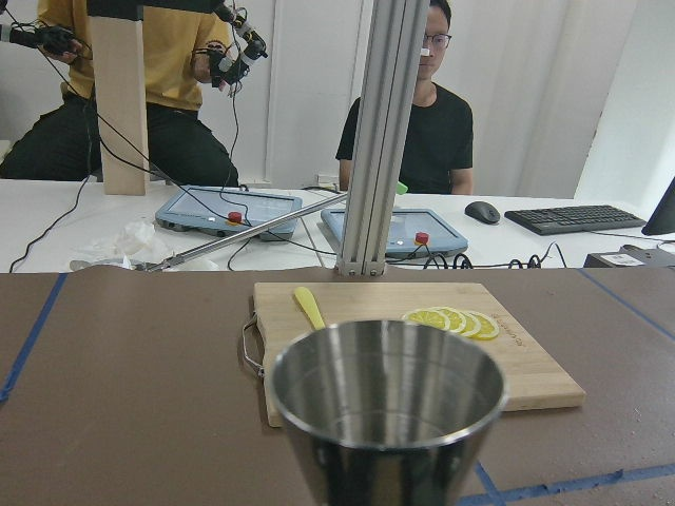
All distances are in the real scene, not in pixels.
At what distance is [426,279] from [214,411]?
1.288 ft

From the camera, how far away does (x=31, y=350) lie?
0.49 m

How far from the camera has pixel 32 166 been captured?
1252mm

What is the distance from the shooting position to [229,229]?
101.3 cm

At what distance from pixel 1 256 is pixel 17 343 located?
0.45 m

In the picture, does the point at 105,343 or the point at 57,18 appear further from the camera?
the point at 57,18

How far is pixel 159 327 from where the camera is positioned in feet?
1.82

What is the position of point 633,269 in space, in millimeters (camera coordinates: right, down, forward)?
(530, 24, 879)

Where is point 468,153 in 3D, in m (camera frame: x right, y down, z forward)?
(0.466, -0.366, 1.750)

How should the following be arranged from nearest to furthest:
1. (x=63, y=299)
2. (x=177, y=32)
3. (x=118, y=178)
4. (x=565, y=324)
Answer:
1. (x=63, y=299)
2. (x=565, y=324)
3. (x=118, y=178)
4. (x=177, y=32)

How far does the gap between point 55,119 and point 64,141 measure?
12.1cm

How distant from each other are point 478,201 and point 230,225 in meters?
0.71

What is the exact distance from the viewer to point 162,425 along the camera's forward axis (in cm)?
42.6

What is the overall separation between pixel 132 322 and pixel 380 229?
0.34 meters

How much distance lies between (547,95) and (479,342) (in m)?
2.35

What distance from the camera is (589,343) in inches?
24.99

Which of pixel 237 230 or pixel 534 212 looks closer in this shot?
pixel 237 230

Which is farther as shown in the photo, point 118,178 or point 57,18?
point 57,18

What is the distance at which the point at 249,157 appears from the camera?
2540mm

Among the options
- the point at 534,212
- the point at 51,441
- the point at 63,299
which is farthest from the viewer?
the point at 534,212

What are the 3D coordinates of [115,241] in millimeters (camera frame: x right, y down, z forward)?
(-416, -26, 917)

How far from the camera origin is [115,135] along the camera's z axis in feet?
3.72

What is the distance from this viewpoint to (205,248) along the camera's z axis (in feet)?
3.02
